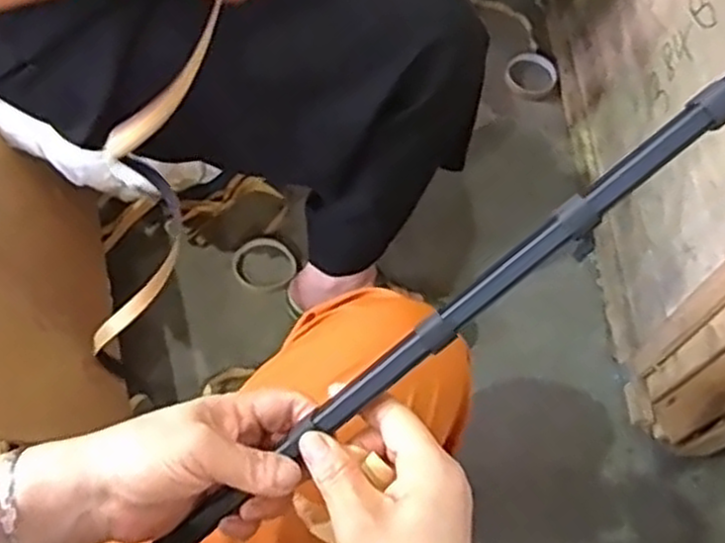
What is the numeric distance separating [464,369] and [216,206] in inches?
23.57

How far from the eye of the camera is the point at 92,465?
36.9 centimetres

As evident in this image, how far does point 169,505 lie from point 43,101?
45.3 cm

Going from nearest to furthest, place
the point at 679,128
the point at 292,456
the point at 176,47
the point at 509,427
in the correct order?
the point at 679,128, the point at 292,456, the point at 176,47, the point at 509,427

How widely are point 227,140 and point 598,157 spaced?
590mm

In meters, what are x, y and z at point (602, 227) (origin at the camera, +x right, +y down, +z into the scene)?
(0.346, -0.063, 1.106)

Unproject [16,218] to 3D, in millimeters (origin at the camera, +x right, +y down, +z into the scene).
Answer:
(-372, -58, 816)

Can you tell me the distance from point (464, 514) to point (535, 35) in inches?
41.90

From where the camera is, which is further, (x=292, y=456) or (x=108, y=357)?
(x=108, y=357)

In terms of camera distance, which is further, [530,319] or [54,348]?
[530,319]

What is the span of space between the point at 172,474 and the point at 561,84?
3.341ft

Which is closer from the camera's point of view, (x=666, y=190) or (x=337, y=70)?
(x=337, y=70)

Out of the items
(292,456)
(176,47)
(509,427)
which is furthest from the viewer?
(509,427)

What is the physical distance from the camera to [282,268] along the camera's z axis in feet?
3.479

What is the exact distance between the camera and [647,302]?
0.976m

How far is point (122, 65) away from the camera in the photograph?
665 millimetres

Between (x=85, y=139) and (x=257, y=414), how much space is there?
1.364 ft

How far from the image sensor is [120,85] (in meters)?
0.673

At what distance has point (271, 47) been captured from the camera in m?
0.659

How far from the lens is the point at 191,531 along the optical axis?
0.400 metres

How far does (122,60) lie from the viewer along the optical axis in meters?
0.663

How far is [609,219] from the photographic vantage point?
1097 mm

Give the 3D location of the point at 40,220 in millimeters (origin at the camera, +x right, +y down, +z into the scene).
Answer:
(-359, -58, 845)
